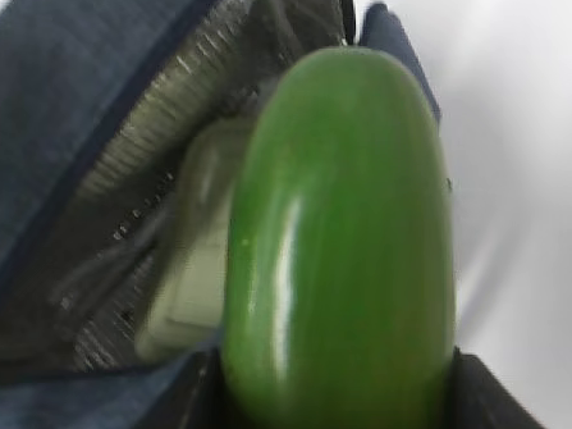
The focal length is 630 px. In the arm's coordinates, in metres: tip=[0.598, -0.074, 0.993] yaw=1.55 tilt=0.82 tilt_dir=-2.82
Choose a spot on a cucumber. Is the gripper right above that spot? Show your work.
Cucumber: at (341, 315)
Where the gripper would land: (335, 388)
Gap right in the picture ≈ 0.009 m
Gap up in the picture ≈ 0.007 m
Picture right, in the arm's axes = (cos(yaw), sin(yaw)) = (cos(1.55), sin(1.55)) = (0.021, 1.000)
Picture up, in the arm's axes = (-sin(yaw), cos(yaw)) = (-1.000, 0.021)
Move = gap right × picture right + gap up × picture up = 0.009 × (0.021, 1.000) + 0.007 × (-1.000, 0.021) = (-0.007, 0.009) m
New position = tip + move = (0.598, -0.074) + (-0.007, 0.009) = (0.591, -0.065) m
Distance to move = √((-0.007)² + 0.009²) = 0.011 m
Lined up (within 0.02 m)? 0.011 < 0.02, so yes
